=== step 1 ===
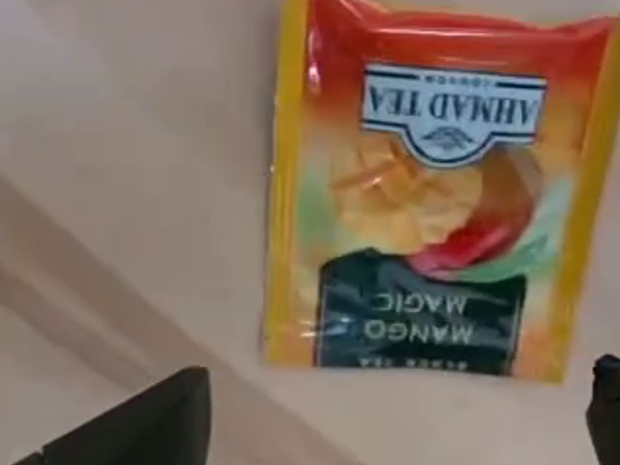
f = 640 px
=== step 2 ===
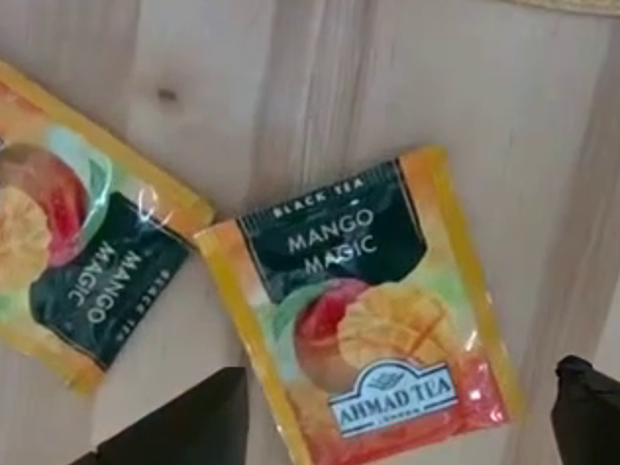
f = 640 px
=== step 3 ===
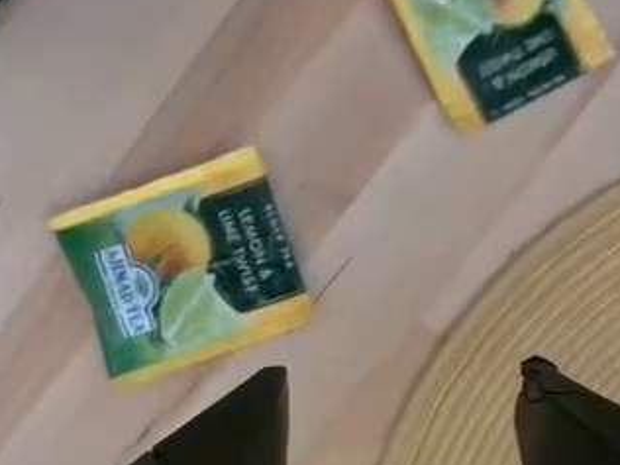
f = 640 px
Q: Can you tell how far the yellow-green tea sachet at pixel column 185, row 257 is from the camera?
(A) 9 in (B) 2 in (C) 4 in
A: (A) 9 in
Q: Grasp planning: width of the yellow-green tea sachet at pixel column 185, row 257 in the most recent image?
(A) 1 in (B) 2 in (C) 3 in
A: (C) 3 in
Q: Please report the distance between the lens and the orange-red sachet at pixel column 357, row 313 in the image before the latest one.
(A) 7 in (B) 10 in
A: (A) 7 in
